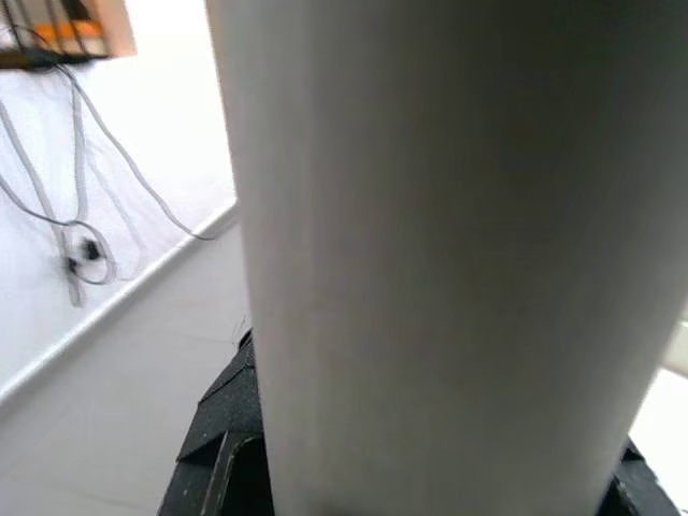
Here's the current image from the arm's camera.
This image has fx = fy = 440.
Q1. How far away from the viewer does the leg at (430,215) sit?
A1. approximately 4.3cm

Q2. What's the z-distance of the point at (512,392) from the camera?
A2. approximately 5.0cm

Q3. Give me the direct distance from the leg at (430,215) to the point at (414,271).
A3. approximately 0.6cm

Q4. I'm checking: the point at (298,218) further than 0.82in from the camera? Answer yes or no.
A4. yes

